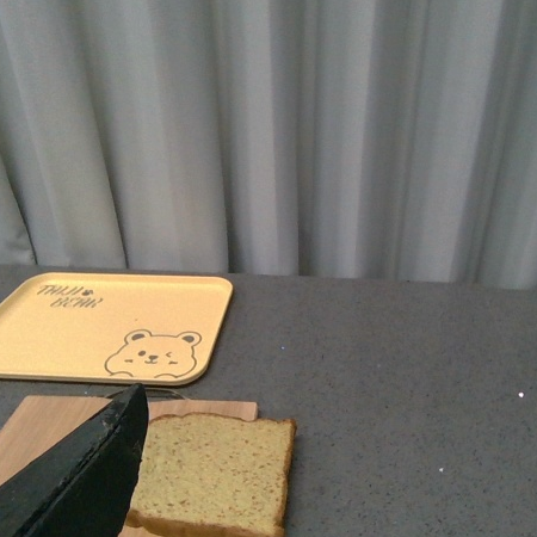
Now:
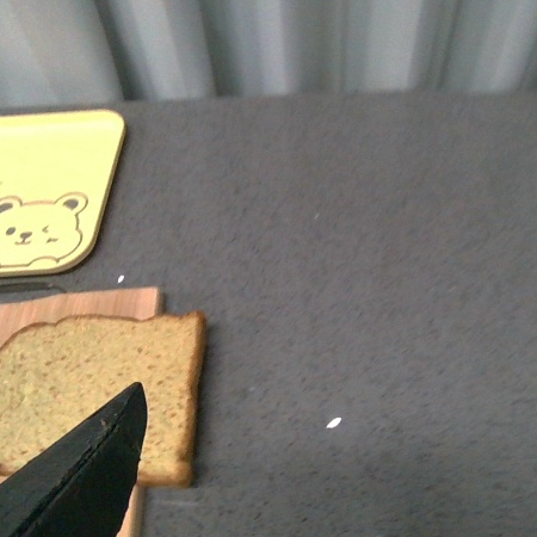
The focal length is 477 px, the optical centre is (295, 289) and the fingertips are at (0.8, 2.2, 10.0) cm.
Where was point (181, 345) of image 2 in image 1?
[279, 441]
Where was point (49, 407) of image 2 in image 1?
[176, 474]
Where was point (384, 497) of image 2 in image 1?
out of view
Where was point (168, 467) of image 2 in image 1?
[267, 529]
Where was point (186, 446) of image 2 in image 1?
[281, 516]
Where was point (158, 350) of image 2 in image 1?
[260, 443]
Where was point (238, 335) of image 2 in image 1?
[317, 446]
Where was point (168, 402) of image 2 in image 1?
[267, 481]
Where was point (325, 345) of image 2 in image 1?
[387, 460]
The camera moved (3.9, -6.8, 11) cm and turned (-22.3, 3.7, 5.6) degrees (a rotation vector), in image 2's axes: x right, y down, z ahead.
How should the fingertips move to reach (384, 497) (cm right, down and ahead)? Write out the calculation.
In image 1: out of view, so can't triangulate
Estimated depth ≈ 28.6 cm
Right of the camera = (x - centre x) · depth / focal length = (384 - 295) · 28.6 / 477 = 5.3 cm
Down from the camera = (y - centre y) · depth / focal length = (497 - 289) · 28.6 / 477 = 12.5 cm
From the fingertips = (right, down, depth) - fingertips = (5.3, 12.5, 28.6) - (0.8, 2.2, 10.0) = (4.5, 10.3, 18.6) cm
If I closed now, would that point be between the fingertips? no
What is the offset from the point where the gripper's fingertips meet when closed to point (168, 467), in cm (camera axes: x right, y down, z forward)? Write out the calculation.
In image 1: (267, 529)
Lens distortion: small
Without the rotation = (267, 529) rotated by (22.3, -3.7, -5.6) degrees = (253, 329)
Parallax in y = 329 - 467 = -138 px
Pixels from centre = 329 - 289 = 40 px
Depth = (focal length · move down - pixels from centre · move ahead) / parallax = (477 · (-6.8) - 40 · 11) / (-138) = (-3243.6 - 440) / (-138) = -3683.6 / (-138) = 26.7 cm
Right of the camera = (x - centre x) · depth / focal length = (168 - 295) · 26.7 / 477 = -7.1 cm
Down from the camera = (y - centre y) · depth / focal length = (467 - 289) · 26.7 / 477 = 10.0 cm
From the fingertips = (right, down, depth) - fingertips = (-7.1, 10.0, 26.7) - (0.8, 2.2, 10.0) = (-7.9, 7.8, 16.7) cm
If I closed now, would that point be between the fingertips? no
